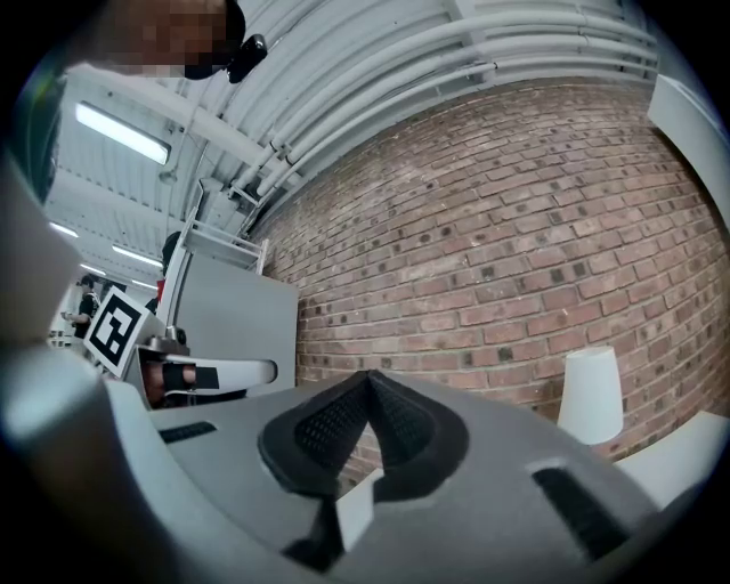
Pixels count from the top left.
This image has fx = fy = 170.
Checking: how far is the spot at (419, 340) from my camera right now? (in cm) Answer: About 51.5 cm
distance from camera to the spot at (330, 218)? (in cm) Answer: About 95.9 cm
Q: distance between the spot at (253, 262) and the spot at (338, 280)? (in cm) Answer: About 99.4 cm
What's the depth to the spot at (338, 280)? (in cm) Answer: About 78.4 cm
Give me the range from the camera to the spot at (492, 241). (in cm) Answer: About 45.5 cm
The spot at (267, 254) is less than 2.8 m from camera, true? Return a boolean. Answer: True
